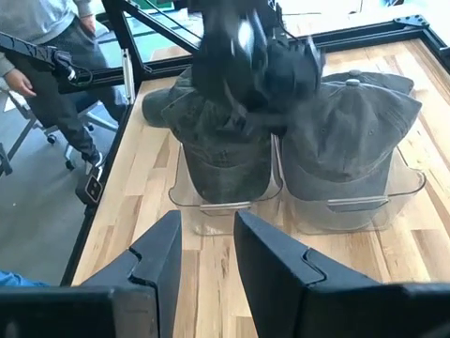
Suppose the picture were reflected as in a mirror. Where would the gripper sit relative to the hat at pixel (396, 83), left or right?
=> right
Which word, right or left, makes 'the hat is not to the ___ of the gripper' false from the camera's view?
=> right
